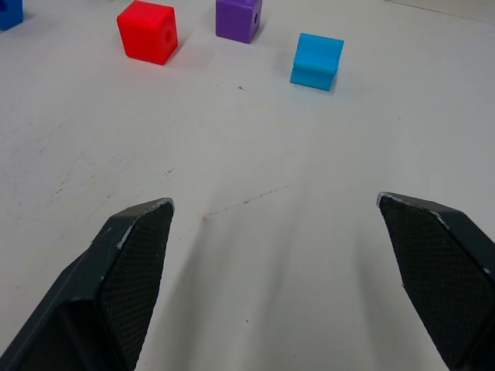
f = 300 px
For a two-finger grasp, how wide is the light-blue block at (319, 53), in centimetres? That'd be about 2.8 centimetres.
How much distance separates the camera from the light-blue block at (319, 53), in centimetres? Roughly 19.5 centimetres from the viewpoint.
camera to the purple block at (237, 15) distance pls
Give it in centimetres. The purple block at (237, 15) sits about 22.0 centimetres away.
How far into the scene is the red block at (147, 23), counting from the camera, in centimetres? About 19.1 centimetres from the camera.
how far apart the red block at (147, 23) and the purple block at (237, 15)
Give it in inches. They're about 2.6 inches apart.
